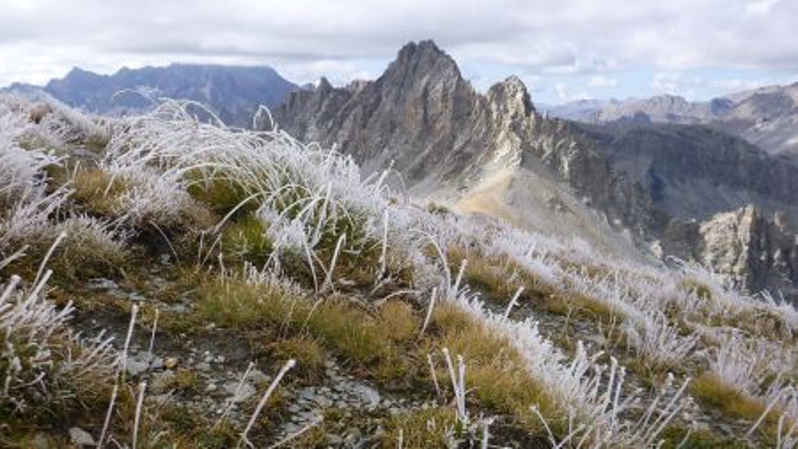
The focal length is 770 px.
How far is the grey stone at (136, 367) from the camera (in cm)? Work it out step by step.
Edge pixels: (126, 366), (148, 366)
Actual size ≈ 11.5 cm
Size in pixels = 148 − 126 = 22 px
Distance = focal length × actual size ÷ size in pixels = 770 × 11.5 ÷ 22 = 402.5 cm
